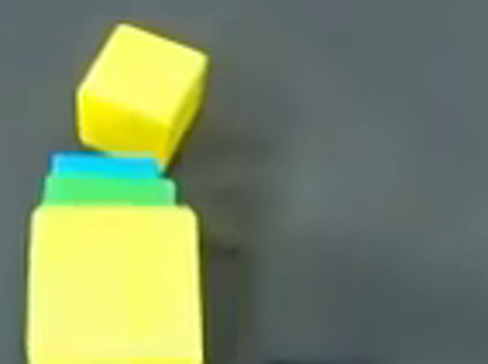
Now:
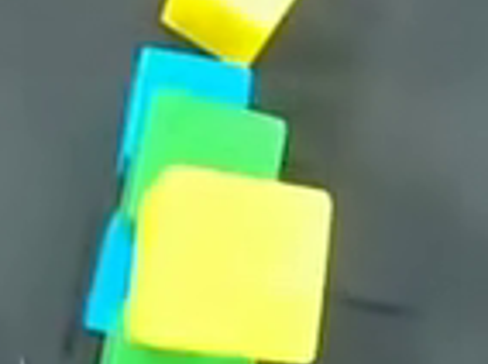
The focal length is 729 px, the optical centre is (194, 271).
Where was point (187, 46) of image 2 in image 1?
[101, 154]
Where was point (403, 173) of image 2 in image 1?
[341, 243]
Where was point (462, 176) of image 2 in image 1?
[403, 235]
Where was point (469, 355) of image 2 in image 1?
out of view
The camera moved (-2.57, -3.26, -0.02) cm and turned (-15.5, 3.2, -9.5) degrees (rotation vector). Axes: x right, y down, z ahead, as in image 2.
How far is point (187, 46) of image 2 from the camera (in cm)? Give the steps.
Match in image 1: (101, 154)
Lens distortion: too large to triangulate
Estimated depth: about 21.4 cm
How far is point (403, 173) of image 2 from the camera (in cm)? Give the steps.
Match in image 1: (341, 243)
Lens distortion: too large to triangulate
Estimated depth: about 22.4 cm
